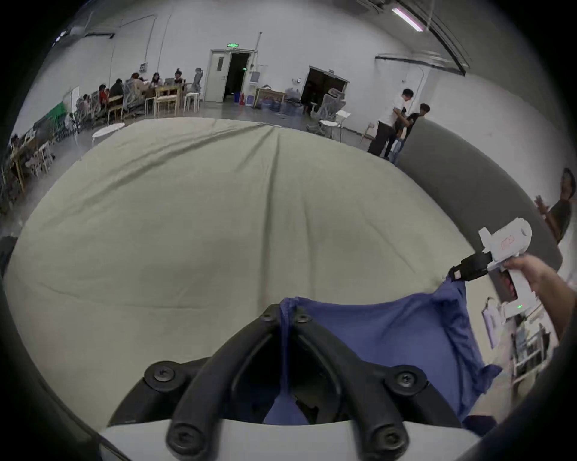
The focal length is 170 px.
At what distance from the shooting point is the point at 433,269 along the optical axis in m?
0.360

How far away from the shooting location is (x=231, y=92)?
472.3 cm

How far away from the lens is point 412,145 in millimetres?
1030

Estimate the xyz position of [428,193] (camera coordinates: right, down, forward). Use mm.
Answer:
(1006, -274, 939)

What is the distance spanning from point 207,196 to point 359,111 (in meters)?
8.033

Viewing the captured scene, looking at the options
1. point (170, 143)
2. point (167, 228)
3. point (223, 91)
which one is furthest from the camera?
point (223, 91)

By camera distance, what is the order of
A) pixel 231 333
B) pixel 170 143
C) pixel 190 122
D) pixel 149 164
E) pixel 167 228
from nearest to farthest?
pixel 231 333 → pixel 167 228 → pixel 149 164 → pixel 170 143 → pixel 190 122

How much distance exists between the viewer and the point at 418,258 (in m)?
0.371

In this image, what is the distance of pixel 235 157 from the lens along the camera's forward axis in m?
0.463

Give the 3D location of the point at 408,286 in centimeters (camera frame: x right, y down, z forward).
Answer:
(25.5, 11.7, 29.4)

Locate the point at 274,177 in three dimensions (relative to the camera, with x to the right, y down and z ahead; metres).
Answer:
(-0.038, -0.140, 0.430)

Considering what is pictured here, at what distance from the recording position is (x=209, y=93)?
4.328 metres

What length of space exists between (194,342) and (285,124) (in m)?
4.475

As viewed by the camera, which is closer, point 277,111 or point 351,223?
point 351,223

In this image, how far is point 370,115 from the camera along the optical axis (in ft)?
19.120

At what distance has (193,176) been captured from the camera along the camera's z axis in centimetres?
34.9

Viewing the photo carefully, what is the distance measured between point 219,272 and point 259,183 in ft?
0.805

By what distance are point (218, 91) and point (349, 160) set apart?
21.234 ft

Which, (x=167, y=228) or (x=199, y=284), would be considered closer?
(x=199, y=284)

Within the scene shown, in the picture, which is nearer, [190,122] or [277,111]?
[190,122]

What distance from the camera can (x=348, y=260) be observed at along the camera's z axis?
11.84 inches

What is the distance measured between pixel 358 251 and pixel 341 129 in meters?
7.404

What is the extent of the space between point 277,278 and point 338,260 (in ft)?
0.389
